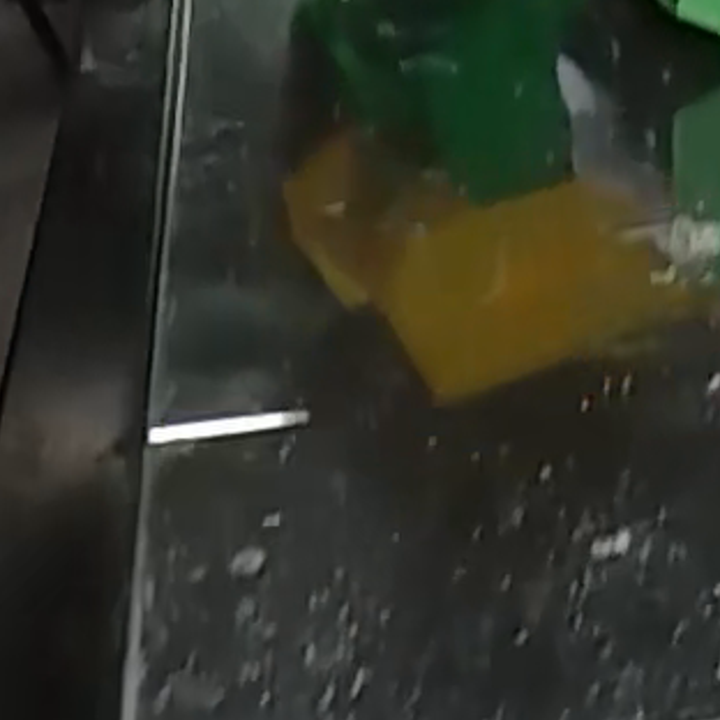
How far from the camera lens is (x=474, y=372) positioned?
598mm

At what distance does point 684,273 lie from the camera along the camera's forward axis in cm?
32.3

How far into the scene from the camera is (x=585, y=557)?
0.249 meters

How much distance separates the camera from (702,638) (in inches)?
9.12

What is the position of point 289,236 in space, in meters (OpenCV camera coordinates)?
(-0.030, -0.053, 0.604)

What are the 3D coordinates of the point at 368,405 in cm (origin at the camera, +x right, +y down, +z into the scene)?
(0.5, 2.2, 68.2)

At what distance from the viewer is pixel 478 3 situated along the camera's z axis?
1.628 feet

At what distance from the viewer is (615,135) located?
49.3 centimetres

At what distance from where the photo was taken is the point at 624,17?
48.2 cm

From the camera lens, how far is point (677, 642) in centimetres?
23.2

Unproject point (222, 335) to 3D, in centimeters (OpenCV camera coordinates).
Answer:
(-6.5, -1.2, 66.9)

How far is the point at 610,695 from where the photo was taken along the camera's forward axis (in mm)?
226
